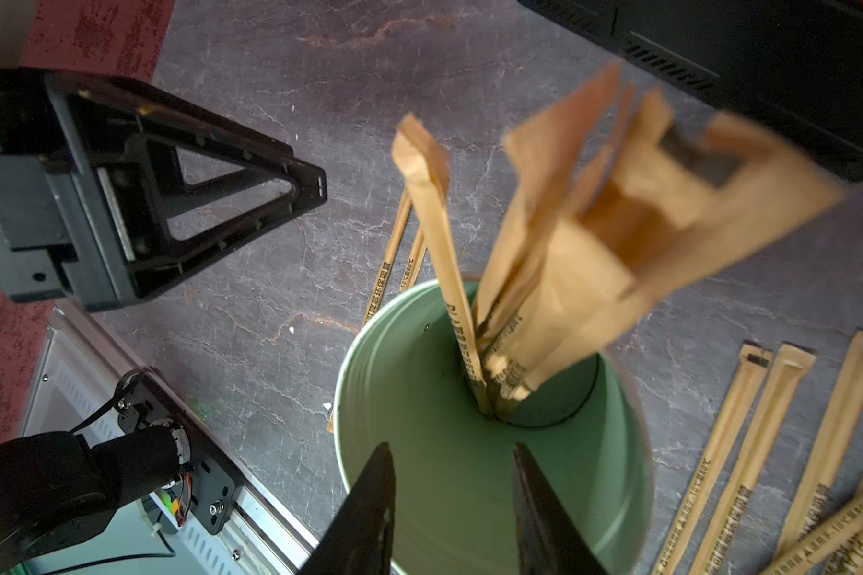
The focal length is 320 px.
Would you say the tan strip near (752, 356) is less than 17 centimetres from the gripper's fingertips? True or false?
Answer:
False.
